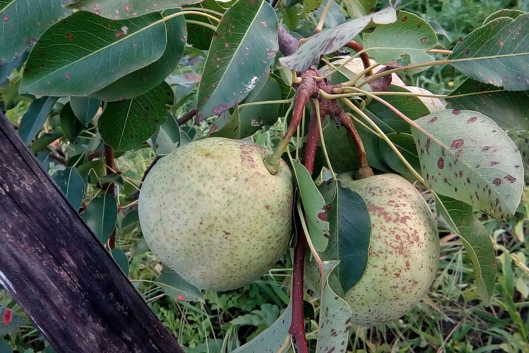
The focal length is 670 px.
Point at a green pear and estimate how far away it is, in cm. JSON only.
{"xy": [217, 212], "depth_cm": 27.4}
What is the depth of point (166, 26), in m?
0.295
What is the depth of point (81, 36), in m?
0.274
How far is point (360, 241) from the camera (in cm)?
28.6
